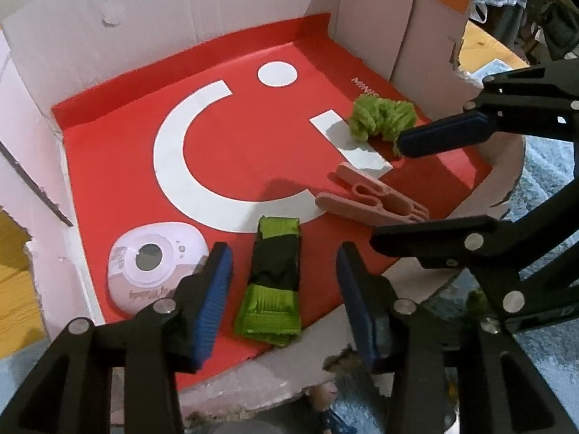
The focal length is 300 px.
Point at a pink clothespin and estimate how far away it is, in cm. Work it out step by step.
Pixel: (369, 199)
Edges: (362, 224), (385, 184)
Size in pixels = √((385 − 362)² + (224 − 184)²) = 46 px
Real size ≈ 2.6 cm
Depth = focal length × real size / size in pixels = 300 × 2.6 / 46 = 17.0 cm
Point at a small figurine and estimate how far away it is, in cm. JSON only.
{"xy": [333, 422], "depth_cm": 9.8}
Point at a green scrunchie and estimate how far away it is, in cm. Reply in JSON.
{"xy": [382, 116], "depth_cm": 18.1}
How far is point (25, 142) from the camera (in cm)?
12.1
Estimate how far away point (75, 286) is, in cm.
11.9
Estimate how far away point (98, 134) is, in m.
0.190
